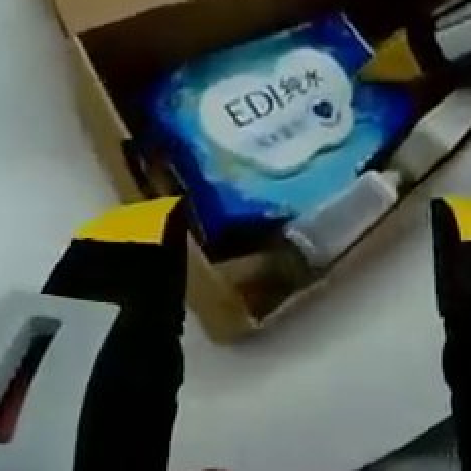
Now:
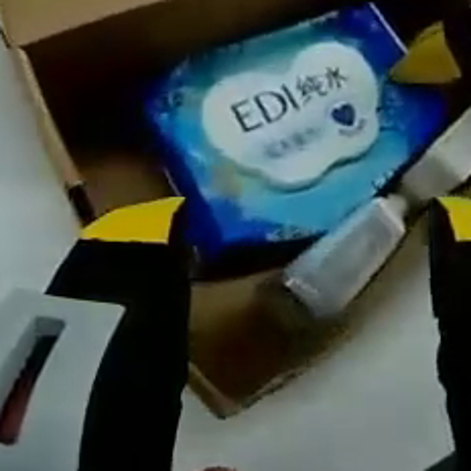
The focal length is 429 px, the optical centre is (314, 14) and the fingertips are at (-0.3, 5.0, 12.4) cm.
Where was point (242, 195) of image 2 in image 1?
[240, 181]
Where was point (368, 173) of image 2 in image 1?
[348, 159]
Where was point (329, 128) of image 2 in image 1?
[311, 121]
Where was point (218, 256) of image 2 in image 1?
[222, 231]
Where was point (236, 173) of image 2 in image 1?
[233, 162]
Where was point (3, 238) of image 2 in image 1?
[40, 212]
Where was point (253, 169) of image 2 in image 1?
[247, 159]
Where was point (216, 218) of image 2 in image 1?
[220, 197]
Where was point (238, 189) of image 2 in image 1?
[236, 176]
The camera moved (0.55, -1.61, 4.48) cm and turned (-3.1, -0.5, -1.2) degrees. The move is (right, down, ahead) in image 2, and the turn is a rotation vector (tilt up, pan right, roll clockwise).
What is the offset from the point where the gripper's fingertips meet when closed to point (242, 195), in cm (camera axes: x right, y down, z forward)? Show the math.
Match in image 1: (240, 181)
Lens distortion: too large to triangulate
Estimated depth ≈ 19.0 cm
Right of the camera ≈ -3.5 cm
Down from the camera ≈ 8.7 cm
Offset = (right, down, depth) - fingertips = (-3.5, 8.7, 19.0) - (-0.3, 5.0, 12.4) = (-3.2, 3.7, 6.6) cm
Between the fingers? no
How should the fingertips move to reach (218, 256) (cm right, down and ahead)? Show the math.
Match in image 1: (222, 231)
Lens distortion: too large to triangulate
Estimated depth ≈ 17.7 cm
Right of the camera ≈ -4.6 cm
Down from the camera ≈ 11.5 cm
Offset = (right, down, depth) - fingertips = (-4.6, 11.5, 17.7) - (-0.3, 5.0, 12.4) = (-4.3, 6.5, 5.3) cm
Between the fingers? no
